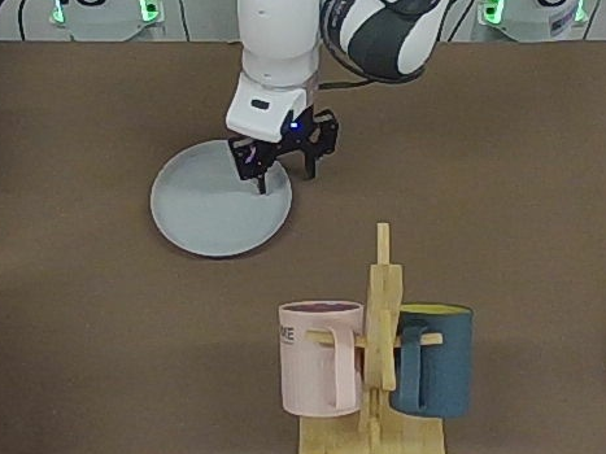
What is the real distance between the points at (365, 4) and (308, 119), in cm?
18.4
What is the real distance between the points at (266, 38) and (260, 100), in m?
0.088
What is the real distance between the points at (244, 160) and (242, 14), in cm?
22.6
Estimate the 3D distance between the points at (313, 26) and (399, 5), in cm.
9.4
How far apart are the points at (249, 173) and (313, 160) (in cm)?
9.0
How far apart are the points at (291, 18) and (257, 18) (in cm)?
3.5
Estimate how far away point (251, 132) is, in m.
0.890
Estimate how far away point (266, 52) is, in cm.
84.8
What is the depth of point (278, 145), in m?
0.997
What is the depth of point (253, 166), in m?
1.041
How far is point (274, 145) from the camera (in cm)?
100.2
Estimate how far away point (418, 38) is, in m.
0.832
